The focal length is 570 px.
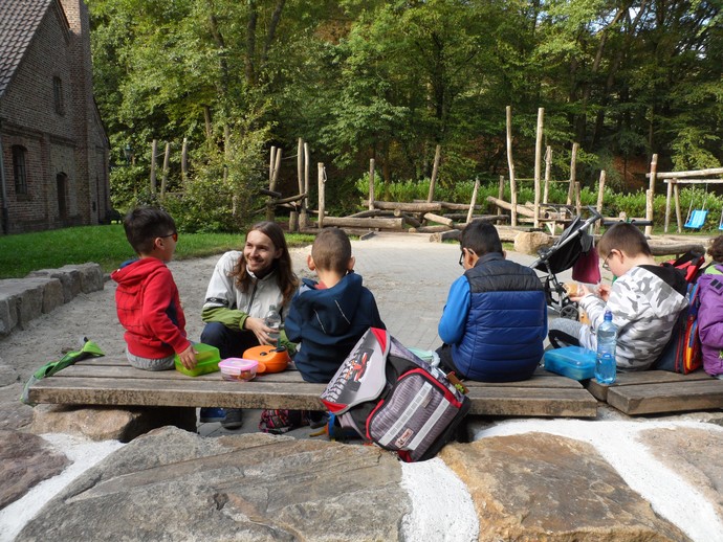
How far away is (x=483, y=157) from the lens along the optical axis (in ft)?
109

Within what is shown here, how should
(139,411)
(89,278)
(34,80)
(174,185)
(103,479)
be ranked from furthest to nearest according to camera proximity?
(174,185)
(34,80)
(89,278)
(139,411)
(103,479)

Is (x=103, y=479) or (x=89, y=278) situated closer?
(x=103, y=479)

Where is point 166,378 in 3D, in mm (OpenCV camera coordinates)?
(-986, 542, 2859)

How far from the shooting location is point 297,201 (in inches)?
802

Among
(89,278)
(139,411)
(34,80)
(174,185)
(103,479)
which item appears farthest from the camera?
(174,185)

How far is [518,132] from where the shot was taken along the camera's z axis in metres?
30.4

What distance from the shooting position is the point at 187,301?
780cm

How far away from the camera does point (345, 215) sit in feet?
94.9

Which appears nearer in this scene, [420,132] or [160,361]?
[160,361]

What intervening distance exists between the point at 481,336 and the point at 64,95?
2389 centimetres

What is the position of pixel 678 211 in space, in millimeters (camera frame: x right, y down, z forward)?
(12230, -2284, 21859)

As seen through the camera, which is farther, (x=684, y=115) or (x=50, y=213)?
(x=684, y=115)

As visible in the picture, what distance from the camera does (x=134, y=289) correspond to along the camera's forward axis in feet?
9.55

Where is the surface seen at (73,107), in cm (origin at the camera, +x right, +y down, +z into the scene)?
(-1168, -666, 2300)

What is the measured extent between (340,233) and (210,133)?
89.0 ft

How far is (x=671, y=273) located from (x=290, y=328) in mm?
2062

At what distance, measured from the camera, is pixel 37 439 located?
98.2 inches

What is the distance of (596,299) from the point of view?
3.48 m

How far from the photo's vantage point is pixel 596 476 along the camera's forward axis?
2.05 m

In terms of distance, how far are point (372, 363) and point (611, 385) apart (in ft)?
4.27

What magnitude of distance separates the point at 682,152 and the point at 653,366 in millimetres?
30415

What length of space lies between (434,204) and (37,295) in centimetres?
1692
